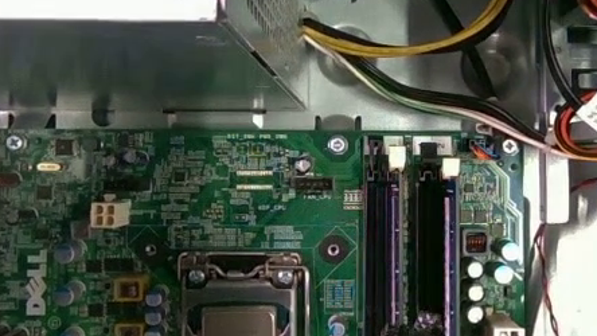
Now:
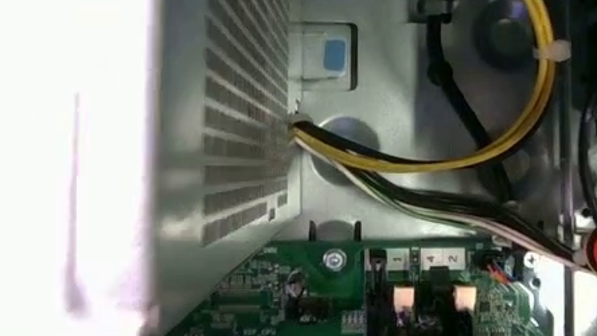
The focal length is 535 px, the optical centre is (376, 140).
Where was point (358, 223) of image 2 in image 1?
[358, 118]
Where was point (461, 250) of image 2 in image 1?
[448, 138]
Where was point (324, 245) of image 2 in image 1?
[328, 133]
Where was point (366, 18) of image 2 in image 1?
out of view
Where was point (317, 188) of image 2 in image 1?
[323, 88]
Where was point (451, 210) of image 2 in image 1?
[439, 102]
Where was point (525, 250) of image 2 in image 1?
[503, 136]
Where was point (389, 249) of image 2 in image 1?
[385, 136]
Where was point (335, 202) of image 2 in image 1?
[338, 99]
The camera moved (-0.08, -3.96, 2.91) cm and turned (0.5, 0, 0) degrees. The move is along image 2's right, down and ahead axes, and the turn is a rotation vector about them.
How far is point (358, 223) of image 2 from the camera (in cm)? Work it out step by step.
Same point in image 1: (358, 118)
Lens distortion: small
Corrected for the turn = (358, 118) rotated by (-0.5, 0, 0) degrees = (358, 123)
Disparity in y = 123 − 223 = -100 px
Pixels from centre = 123 − 140 = -17 px
Depth = (focal length × move down − pixels from centre × move ahead) ÷ disparity = (535 × (-3.96) − (-17) × 2.91) ÷ (-100) = (-2118.6 − (-49.47)) ÷ (-100) = -2069.13 ÷ (-100) = 20.7 cm
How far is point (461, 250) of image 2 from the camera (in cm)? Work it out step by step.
Same point in image 1: (448, 138)
Lens distortion: small
Corrected for the turn = (448, 138) rotated by (-0.5, 0, 0) degrees = (448, 143)
Disparity in y = 143 − 250 = -107 px
Pixels from centre = 143 − 140 = 3 px
Depth = (focal length × move down − pixels from centre × move ahead) ÷ disparity = (535 × (-3.96) − 3 × 2.91) ÷ (-107) = (-2118.6 − 8.73) ÷ (-107) = -2127.33 ÷ (-107) = 19.9 cm
